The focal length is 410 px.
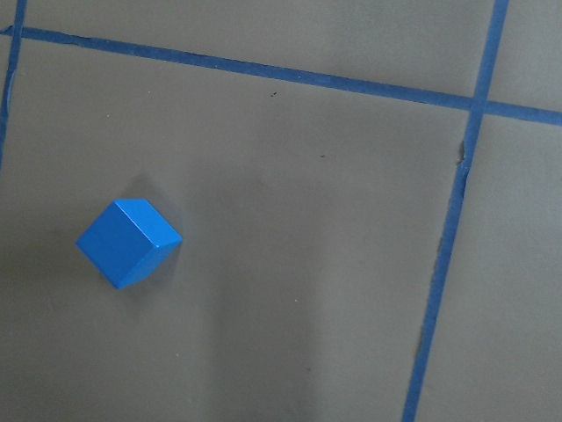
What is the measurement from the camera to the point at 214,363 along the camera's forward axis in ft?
1.156

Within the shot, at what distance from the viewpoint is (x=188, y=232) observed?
0.352 meters

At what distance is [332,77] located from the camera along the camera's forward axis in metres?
0.327

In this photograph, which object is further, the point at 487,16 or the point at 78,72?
the point at 78,72

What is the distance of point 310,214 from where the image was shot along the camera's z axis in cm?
33.5

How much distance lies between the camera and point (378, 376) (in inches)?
13.10

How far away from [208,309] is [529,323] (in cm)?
25.9

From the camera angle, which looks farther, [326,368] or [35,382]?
[35,382]

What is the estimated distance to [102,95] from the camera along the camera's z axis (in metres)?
0.357

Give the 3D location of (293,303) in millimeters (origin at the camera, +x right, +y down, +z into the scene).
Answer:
(10, 79, 340)

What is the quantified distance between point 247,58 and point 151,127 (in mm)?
101

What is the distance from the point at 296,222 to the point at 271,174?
4.5cm

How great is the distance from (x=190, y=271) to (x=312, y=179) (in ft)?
0.433

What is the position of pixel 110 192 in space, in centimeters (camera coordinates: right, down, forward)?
(-15.2, -1.6, 36.0)

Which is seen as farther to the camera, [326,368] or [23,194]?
[23,194]

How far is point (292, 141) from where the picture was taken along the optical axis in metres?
0.335

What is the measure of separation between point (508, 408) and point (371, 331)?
0.121m

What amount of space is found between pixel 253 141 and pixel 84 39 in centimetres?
17.7

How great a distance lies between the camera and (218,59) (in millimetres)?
340

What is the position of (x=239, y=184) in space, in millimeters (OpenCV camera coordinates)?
(-36, -22, 343)

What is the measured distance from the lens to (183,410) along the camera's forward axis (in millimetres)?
358

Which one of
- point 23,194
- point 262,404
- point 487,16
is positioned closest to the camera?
point 487,16

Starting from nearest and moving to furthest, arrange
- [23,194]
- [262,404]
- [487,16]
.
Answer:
[487,16] → [262,404] → [23,194]
